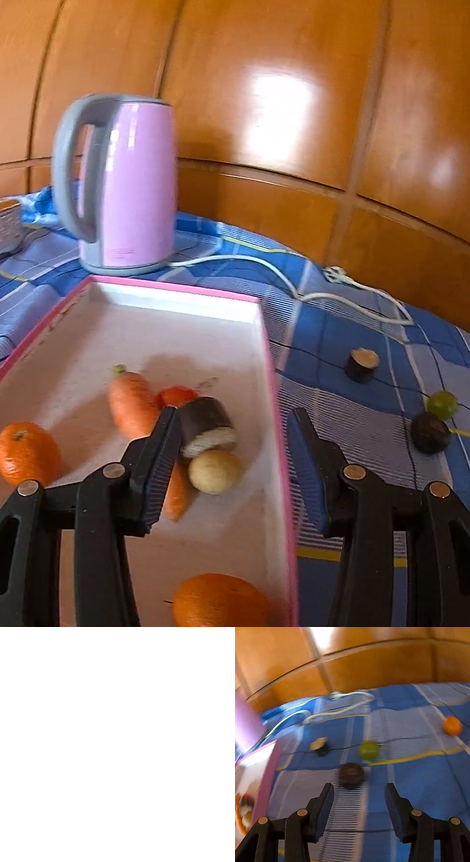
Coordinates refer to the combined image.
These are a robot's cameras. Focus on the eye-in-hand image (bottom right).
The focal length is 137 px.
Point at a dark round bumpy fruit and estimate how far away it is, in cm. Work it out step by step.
Position in the image: (351, 775)
Edges: (338, 776), (365, 776)
Size in the image = 365 - 338 = 27 px
True size ≈ 3.8 cm
Depth = focal length × true size / size in the image = 137 × 3.8 / 27 = 19.3 cm
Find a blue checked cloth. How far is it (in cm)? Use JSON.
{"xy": [428, 794], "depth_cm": 15.2}
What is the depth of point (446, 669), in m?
0.365
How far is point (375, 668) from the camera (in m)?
0.402
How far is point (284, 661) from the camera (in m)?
0.374
